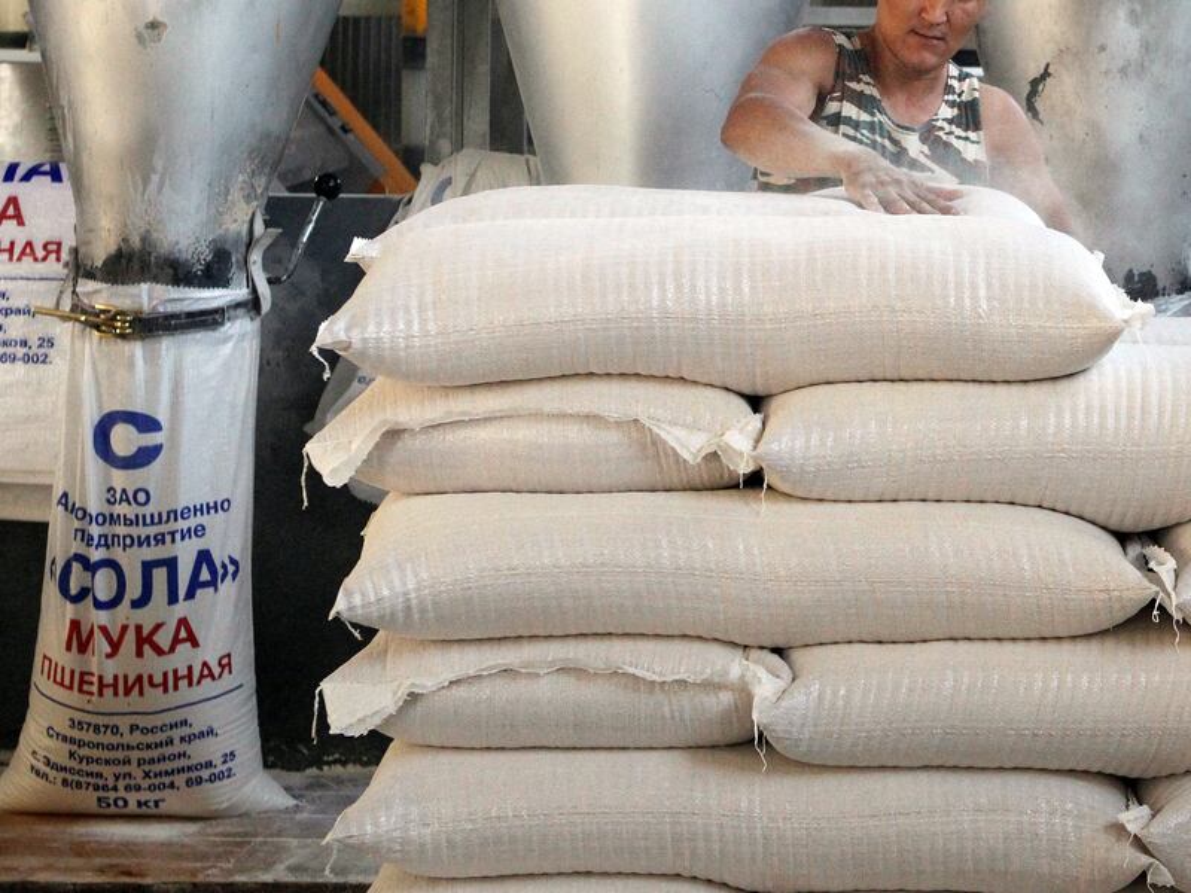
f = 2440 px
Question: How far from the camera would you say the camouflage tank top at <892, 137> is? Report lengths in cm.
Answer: The depth is 353.1 cm.

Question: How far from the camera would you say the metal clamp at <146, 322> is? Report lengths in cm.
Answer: The depth is 393.0 cm.

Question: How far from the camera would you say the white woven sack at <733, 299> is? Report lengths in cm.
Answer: The depth is 276.1 cm.

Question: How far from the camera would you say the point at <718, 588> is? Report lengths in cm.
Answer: The depth is 276.5 cm.

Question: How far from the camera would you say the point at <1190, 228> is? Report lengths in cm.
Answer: The depth is 363.3 cm.

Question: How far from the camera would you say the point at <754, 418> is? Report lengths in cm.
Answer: The depth is 277.9 cm.

